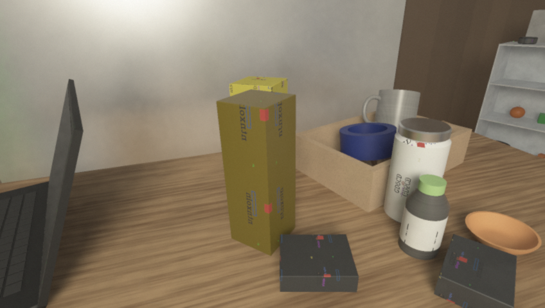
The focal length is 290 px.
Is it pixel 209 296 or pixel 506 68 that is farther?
pixel 506 68

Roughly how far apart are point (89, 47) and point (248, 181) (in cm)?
67.8

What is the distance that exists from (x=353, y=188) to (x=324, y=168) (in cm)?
7.3

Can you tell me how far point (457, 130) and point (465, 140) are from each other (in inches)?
0.98

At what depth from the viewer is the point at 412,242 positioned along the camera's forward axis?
1.249 feet

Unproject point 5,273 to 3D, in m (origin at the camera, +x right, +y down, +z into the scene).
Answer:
(-0.331, 0.149, 0.366)

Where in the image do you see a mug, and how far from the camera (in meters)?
(393, 106), 0.628 meters

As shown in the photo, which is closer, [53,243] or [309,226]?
[53,243]

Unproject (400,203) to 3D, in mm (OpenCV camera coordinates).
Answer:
(188, 73, 432)

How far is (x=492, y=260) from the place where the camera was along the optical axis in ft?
1.116

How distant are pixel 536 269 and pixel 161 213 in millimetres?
527

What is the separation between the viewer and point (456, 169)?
1.971ft

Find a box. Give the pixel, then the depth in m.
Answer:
(317, 264), 0.348 m

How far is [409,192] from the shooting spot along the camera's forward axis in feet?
1.370

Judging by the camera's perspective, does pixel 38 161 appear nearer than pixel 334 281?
No

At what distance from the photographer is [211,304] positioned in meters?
0.332

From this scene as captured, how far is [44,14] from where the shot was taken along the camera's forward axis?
71.5 cm

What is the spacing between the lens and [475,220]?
431 mm

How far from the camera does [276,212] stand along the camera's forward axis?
1.252ft
